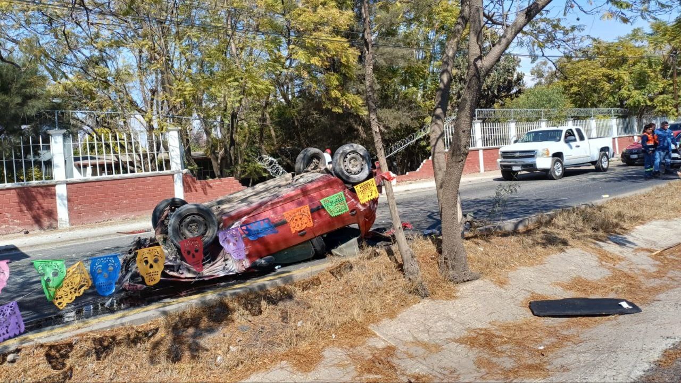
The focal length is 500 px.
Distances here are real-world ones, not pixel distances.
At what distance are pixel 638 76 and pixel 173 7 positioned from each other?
28.7 m

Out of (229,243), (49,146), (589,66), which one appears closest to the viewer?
(229,243)

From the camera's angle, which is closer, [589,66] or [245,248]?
[245,248]

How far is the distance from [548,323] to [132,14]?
1610cm

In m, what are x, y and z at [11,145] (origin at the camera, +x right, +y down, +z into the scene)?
(-9.18, -1.29, 14.02)

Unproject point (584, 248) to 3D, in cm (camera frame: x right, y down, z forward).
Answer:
(373, 87, 765)

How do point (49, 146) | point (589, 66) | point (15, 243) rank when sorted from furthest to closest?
point (589, 66) → point (49, 146) → point (15, 243)

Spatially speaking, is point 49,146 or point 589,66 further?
point 589,66

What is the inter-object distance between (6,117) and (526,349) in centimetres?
1432

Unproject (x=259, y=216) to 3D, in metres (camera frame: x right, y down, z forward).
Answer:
(-1.01, 0.31, 6.24)

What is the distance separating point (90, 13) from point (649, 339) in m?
16.3

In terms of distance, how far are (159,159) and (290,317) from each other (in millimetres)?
13136

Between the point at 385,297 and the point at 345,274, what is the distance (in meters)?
0.66

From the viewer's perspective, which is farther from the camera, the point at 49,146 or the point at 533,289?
the point at 49,146

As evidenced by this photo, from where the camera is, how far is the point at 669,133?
15141 millimetres

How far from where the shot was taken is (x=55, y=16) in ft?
51.7

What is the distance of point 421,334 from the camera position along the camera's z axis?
4.89 m

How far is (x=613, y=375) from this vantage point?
3992 millimetres

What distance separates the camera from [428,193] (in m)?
17.2

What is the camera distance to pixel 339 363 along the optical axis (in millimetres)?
4289

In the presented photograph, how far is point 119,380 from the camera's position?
3932mm

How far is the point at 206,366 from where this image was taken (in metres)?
4.14

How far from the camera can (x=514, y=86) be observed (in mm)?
30422
